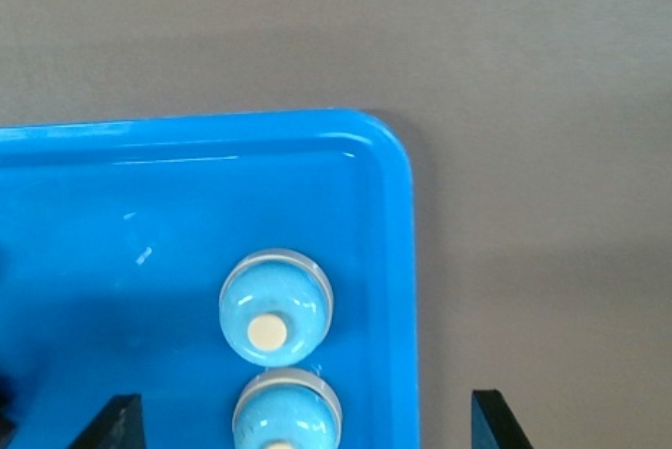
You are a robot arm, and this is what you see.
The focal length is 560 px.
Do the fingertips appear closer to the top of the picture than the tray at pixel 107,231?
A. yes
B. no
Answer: B
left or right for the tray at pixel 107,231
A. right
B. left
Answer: B
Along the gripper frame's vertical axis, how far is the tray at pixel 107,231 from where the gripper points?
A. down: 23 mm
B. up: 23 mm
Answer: B
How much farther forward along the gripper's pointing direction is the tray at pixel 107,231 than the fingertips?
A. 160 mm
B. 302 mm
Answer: A
